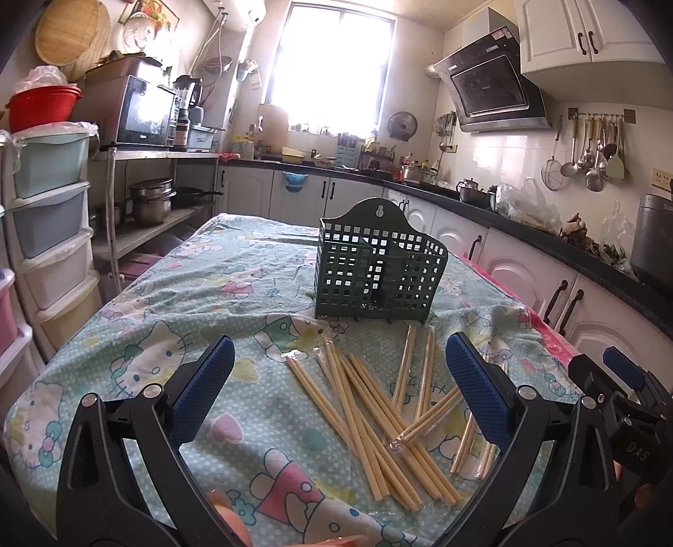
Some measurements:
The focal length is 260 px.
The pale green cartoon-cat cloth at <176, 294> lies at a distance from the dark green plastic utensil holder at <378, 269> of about 29 centimetres.
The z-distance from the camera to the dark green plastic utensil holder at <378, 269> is 35 centimetres.
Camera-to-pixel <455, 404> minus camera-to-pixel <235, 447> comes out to 8 centimetres.
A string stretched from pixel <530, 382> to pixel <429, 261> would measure 22 centimetres.
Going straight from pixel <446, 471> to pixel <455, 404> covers 8 centimetres.
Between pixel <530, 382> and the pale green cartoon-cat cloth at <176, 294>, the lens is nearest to pixel <530, 382>.
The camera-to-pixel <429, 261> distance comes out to 34 centimetres.
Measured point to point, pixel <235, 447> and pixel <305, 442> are 6 centimetres apart.
